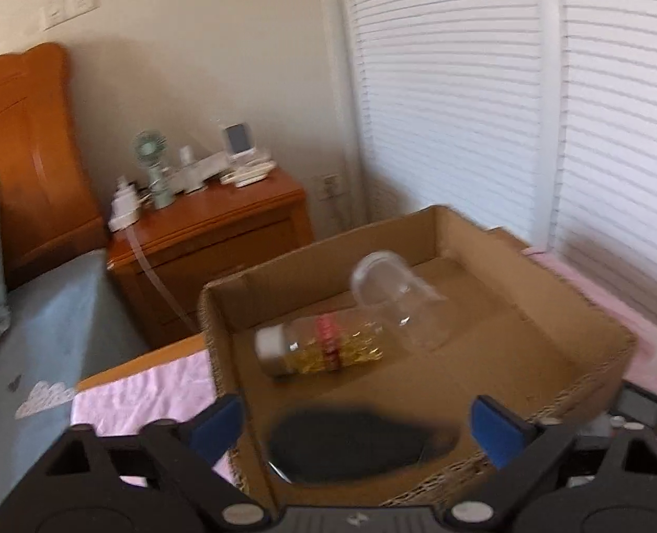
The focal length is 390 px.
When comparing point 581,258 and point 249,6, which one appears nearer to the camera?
point 581,258

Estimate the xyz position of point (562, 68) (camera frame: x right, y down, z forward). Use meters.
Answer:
(0.343, -0.314, 0.459)

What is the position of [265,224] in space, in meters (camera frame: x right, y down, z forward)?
(-0.144, -0.096, 0.879)

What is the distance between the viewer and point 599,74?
0.404m

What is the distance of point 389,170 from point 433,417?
40.85 inches

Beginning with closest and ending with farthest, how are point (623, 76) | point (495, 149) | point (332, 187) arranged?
point (623, 76) < point (495, 149) < point (332, 187)

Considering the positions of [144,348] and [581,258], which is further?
[144,348]

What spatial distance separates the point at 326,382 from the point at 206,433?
0.622ft

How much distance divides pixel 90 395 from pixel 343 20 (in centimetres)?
119.9

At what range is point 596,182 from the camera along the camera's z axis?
483 millimetres

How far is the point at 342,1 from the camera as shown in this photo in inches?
40.25

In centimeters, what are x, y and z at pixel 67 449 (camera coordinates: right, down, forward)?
(-6.6, 4.3, 7.3)

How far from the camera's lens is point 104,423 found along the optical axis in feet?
0.999

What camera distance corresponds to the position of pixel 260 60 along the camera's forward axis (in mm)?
1062

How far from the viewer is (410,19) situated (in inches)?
31.31

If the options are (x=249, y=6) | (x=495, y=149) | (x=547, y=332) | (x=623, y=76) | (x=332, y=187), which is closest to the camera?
(x=547, y=332)

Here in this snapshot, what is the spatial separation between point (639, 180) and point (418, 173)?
67.8 centimetres

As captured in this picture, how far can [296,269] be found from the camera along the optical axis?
0.360 meters

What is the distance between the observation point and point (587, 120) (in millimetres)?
458

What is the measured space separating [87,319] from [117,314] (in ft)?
0.451

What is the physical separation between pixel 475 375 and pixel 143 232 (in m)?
0.801

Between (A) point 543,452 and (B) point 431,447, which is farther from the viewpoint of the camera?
(B) point 431,447

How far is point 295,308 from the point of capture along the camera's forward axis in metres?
0.374
